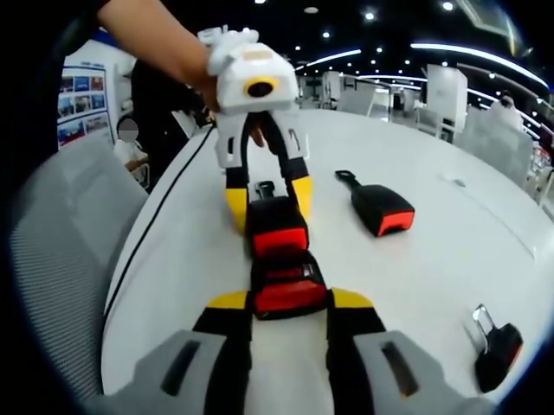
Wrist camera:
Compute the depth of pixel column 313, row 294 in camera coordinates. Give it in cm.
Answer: 10.3 cm
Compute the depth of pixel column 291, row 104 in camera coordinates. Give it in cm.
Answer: 16.2 cm
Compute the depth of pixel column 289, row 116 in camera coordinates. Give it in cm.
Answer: 17.3 cm
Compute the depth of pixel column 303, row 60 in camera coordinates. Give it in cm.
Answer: 463.9 cm
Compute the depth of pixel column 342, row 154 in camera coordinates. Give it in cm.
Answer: 37.7 cm
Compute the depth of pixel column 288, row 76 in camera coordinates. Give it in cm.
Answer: 12.4 cm
